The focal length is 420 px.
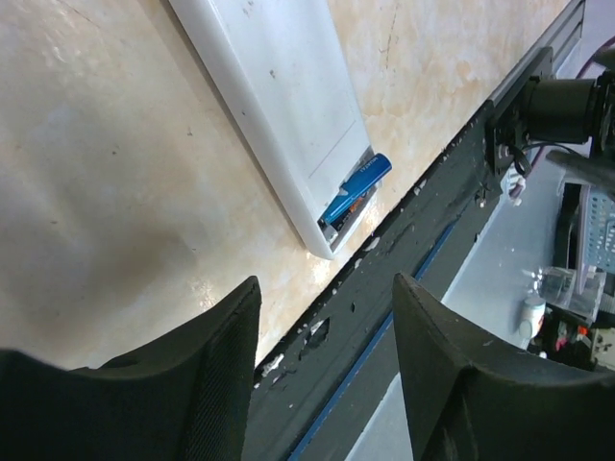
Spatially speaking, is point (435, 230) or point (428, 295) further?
point (435, 230)

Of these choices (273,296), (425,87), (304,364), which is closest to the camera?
(273,296)

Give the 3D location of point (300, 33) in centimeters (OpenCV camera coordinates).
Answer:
(-0.2, -6.8, 14.3)

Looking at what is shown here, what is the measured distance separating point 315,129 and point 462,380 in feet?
0.365

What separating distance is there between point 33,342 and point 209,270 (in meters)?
0.059

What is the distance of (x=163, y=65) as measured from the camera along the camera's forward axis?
0.128 meters

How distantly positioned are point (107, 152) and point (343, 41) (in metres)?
0.120

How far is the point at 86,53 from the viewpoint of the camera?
4.39 inches

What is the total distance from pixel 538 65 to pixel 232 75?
16.52 inches

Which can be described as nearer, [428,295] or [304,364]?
[428,295]

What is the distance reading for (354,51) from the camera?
19.8 centimetres

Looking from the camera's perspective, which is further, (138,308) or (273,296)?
(273,296)

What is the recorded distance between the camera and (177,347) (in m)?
0.085

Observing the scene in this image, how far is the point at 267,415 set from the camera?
0.202m

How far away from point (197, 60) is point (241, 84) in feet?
0.062

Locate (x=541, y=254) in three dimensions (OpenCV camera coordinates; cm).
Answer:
(40.5, 4.2, 69.4)

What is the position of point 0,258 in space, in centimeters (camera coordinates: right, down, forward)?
(-7.7, 0.7, 10.7)

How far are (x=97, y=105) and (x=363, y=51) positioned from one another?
0.437 ft

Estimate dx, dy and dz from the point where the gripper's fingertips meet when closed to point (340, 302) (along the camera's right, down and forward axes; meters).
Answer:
(0.011, 0.021, 0.084)

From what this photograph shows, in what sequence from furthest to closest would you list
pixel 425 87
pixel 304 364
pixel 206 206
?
pixel 425 87, pixel 304 364, pixel 206 206

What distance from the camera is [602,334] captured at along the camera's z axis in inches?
181.79

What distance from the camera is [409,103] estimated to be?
0.818 feet

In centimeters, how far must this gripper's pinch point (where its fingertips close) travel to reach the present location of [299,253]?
5.1

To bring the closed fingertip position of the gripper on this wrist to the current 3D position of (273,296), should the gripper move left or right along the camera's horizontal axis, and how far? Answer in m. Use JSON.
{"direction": "left", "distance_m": 0.023}

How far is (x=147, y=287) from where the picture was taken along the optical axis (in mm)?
140

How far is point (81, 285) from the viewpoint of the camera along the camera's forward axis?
0.123 meters

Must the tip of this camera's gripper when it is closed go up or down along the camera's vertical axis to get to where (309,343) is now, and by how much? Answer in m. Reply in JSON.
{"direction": "down", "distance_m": 0.040}
